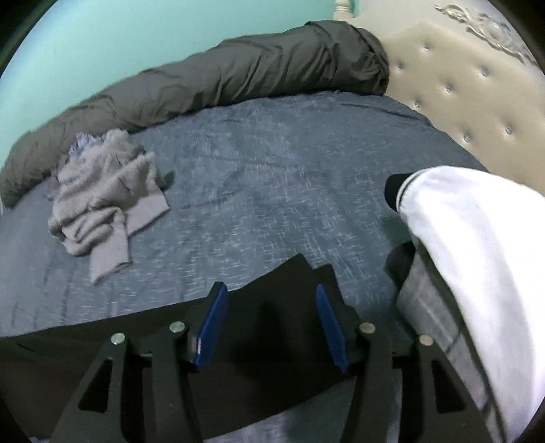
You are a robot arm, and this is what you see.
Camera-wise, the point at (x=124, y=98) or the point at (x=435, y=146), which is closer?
point at (x=435, y=146)
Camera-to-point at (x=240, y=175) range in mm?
325
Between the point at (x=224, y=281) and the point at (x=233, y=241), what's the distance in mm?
54
